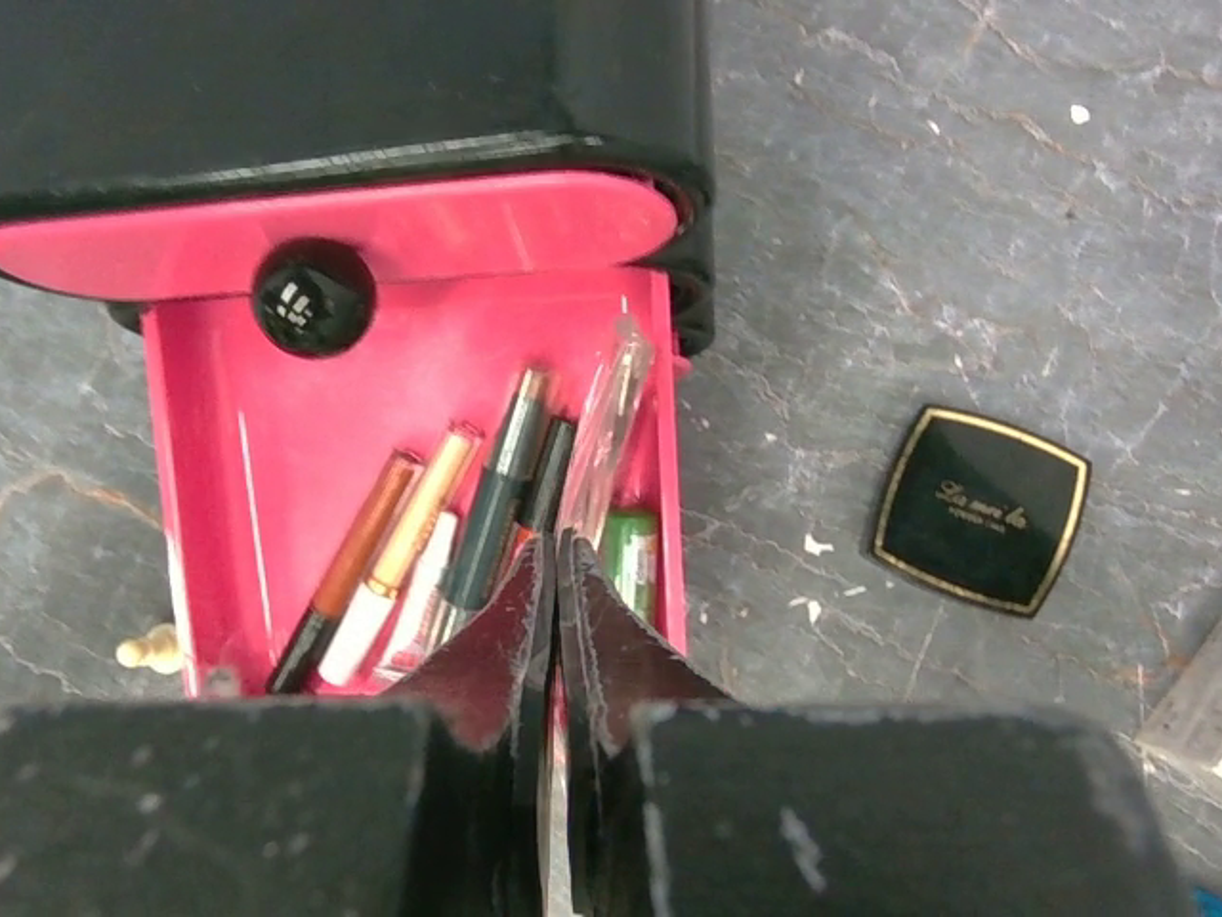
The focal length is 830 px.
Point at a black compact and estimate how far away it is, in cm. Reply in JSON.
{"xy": [978, 520], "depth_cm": 29.6}
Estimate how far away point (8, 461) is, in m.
0.393
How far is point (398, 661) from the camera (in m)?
0.295
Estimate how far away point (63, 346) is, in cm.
39.6
